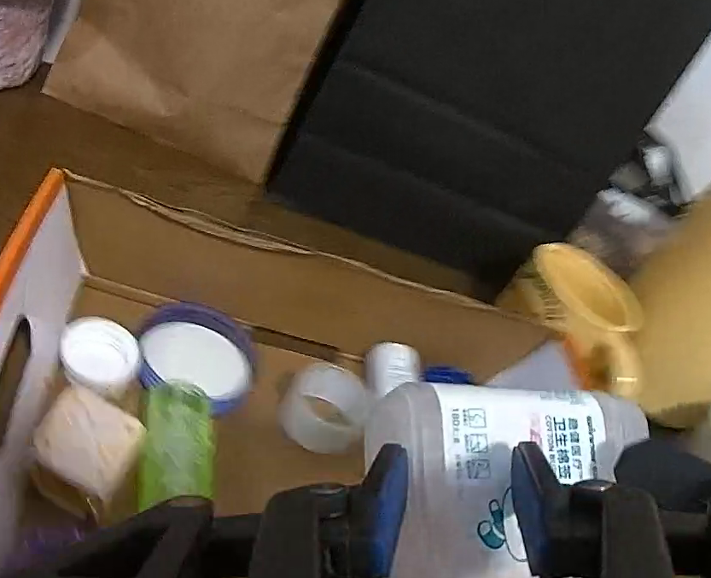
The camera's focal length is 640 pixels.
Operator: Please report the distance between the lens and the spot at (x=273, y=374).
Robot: roughly 36.3 centimeters
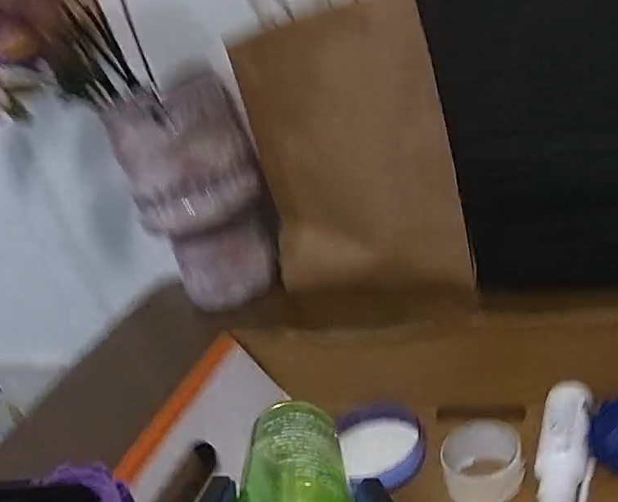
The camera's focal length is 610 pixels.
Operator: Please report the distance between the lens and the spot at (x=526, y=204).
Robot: roughly 45.3 centimeters
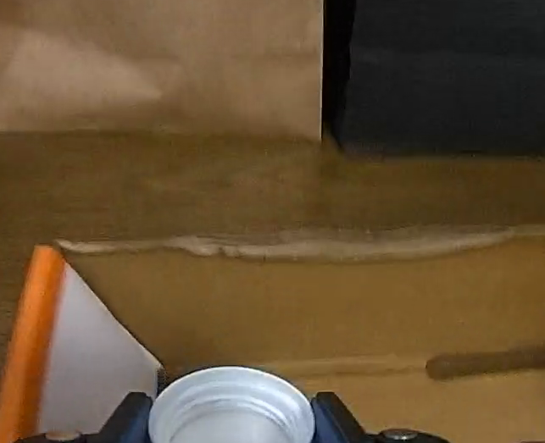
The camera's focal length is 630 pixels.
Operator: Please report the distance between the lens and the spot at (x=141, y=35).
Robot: roughly 33.5 centimeters
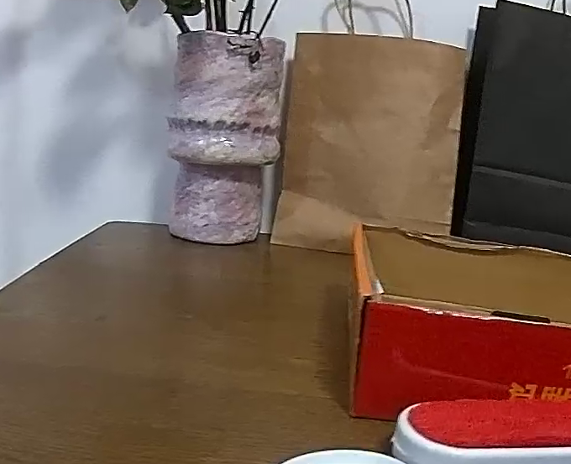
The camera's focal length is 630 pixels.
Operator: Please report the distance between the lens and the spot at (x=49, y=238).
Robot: roughly 84.9 centimeters
